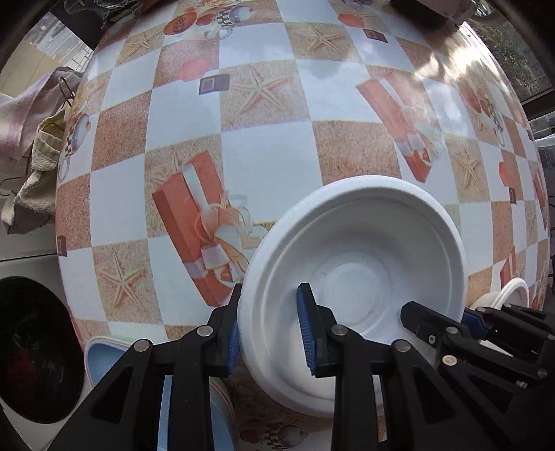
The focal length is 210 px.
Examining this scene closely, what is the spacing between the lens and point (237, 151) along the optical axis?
0.127m

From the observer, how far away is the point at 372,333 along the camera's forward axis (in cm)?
12.0

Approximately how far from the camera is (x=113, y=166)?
12.8 centimetres

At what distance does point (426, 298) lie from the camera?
0.102m

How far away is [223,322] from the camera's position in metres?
0.085

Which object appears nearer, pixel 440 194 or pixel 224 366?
pixel 224 366

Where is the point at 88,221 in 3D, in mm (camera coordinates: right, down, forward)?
(-152, -12, 128)

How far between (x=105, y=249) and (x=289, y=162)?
15.2 centimetres

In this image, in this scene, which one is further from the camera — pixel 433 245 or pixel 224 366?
pixel 433 245

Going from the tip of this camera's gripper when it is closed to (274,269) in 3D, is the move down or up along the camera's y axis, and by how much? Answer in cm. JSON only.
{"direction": "up", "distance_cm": 2.0}

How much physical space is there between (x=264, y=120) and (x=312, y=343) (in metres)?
0.131

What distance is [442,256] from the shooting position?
93mm

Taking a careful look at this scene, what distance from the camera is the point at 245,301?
0.292ft

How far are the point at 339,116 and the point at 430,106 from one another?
99 mm

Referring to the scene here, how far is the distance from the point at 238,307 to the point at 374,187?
0.275 feet

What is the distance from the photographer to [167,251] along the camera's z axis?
0.130 metres

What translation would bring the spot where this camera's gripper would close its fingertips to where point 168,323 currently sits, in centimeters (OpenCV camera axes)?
(-7.5, 2.8, 0.1)

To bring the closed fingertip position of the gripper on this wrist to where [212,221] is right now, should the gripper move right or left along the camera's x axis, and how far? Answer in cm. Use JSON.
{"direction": "left", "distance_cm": 3.8}

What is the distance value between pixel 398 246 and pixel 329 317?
0.066 meters

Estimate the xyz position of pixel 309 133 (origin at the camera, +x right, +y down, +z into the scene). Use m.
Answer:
(0.024, -0.067, 0.126)

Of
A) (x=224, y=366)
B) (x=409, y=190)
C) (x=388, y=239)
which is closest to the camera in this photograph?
(x=224, y=366)

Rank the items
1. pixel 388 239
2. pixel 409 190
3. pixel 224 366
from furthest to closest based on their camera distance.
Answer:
1. pixel 388 239
2. pixel 409 190
3. pixel 224 366

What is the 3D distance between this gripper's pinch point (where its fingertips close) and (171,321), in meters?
0.077

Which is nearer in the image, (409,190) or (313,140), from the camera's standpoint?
(409,190)

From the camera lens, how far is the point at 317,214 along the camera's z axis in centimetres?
9.7

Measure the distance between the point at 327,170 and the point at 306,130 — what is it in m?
0.030

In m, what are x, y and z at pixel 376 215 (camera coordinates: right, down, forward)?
(0.057, -0.012, 0.109)
